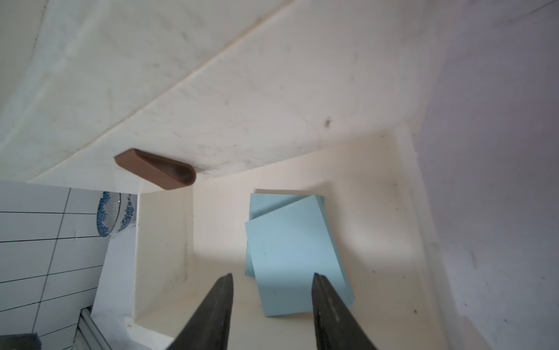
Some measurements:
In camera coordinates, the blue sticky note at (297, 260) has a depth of 15.7 centimeters.
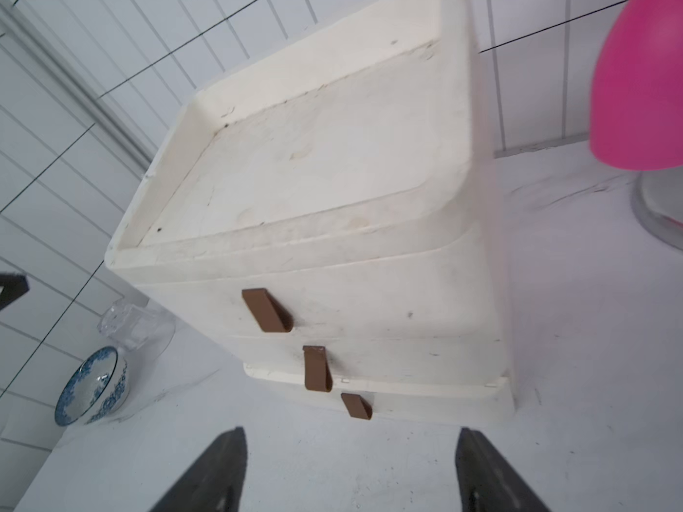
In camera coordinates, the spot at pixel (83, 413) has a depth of 48.5 centimeters.
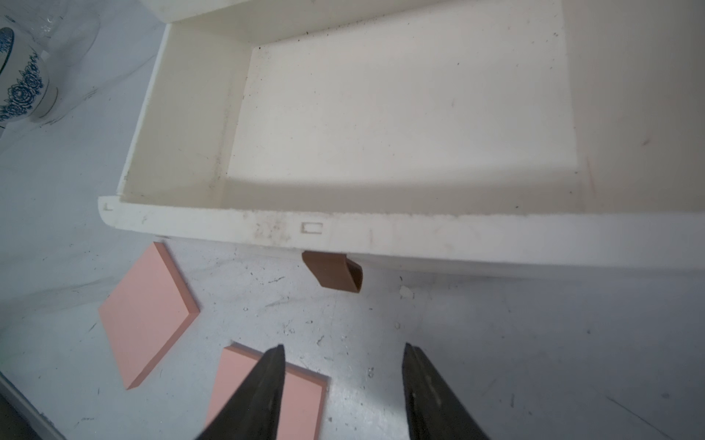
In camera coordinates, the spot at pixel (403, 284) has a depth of 14.9 centimeters.
